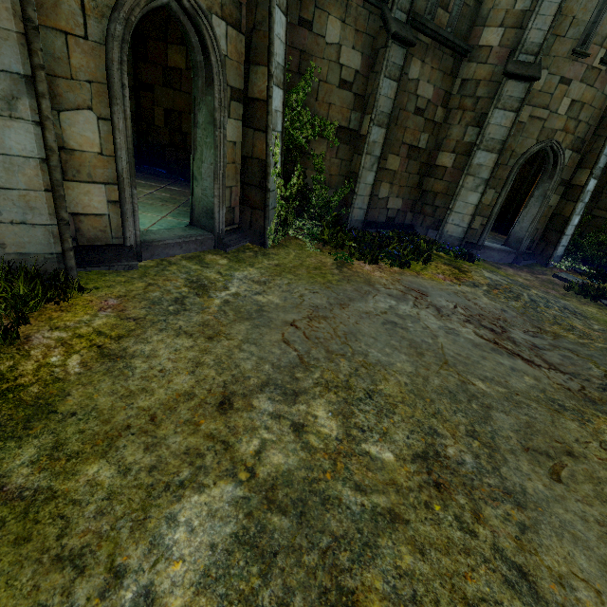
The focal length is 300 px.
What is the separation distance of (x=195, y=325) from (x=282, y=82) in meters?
5.54

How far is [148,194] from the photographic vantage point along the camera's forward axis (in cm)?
916

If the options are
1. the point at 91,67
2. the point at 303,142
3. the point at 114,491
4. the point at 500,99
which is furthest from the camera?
the point at 500,99

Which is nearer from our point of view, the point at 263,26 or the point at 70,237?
the point at 70,237

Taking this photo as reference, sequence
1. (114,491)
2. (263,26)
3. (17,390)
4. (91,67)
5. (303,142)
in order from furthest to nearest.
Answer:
(303,142), (263,26), (91,67), (17,390), (114,491)

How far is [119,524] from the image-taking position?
1.99m

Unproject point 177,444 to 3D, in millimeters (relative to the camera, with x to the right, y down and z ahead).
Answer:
(-1052, 1179, 2541)

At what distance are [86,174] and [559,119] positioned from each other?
13.3 metres

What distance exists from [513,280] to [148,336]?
32.5 ft

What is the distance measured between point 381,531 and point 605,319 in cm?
940

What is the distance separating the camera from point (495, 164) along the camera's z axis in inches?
389

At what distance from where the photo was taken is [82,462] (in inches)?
89.5

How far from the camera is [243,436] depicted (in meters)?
2.73

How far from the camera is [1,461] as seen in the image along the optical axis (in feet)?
7.12

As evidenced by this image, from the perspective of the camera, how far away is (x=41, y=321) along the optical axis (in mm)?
3486

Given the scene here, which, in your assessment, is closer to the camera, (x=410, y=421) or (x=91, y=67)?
(x=410, y=421)

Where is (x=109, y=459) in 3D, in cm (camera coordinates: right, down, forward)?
(-149, 120, 233)

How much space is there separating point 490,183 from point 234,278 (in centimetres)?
1005

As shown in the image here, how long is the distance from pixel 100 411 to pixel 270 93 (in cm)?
606

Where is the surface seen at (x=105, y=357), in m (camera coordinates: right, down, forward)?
(-2.09, 0.57, 3.21)

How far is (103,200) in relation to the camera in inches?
188

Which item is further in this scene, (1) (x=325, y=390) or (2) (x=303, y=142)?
(2) (x=303, y=142)

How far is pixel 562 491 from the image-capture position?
9.27 ft
